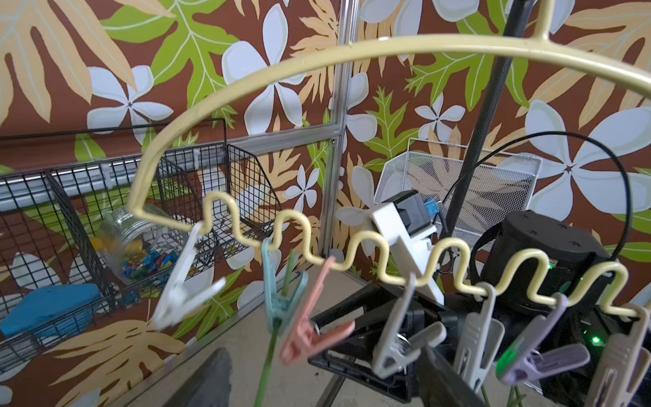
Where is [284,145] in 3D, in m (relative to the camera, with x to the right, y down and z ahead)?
(-0.087, -0.115, 0.574)

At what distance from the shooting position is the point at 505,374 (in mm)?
192

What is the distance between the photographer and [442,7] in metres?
0.527

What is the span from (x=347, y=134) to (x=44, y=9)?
0.584 metres

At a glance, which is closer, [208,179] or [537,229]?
[537,229]

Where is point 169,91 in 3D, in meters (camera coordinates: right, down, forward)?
(-0.226, -0.151, 0.393)

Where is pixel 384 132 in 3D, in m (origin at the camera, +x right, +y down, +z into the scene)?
(0.149, -0.167, 0.673)

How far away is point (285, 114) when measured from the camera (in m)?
0.589

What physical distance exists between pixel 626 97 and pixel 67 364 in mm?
931

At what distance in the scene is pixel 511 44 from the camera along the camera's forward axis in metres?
0.104

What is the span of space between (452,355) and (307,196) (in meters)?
0.604

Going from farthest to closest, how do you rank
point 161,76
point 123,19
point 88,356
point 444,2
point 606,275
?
point 444,2, point 88,356, point 161,76, point 123,19, point 606,275

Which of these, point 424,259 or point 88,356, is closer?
point 424,259

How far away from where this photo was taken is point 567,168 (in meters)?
0.470

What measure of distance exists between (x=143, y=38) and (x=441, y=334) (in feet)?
1.486

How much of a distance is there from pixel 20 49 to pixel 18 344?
0.268 m

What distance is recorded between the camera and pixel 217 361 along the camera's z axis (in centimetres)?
8.4

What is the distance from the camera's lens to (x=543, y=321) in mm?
179

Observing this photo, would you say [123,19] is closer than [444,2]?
Yes

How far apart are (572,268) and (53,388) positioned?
65.3cm

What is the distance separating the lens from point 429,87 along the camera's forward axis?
578 mm

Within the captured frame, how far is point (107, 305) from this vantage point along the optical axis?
0.290 m

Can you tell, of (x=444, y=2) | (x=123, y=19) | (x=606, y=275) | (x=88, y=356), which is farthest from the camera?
(x=444, y=2)
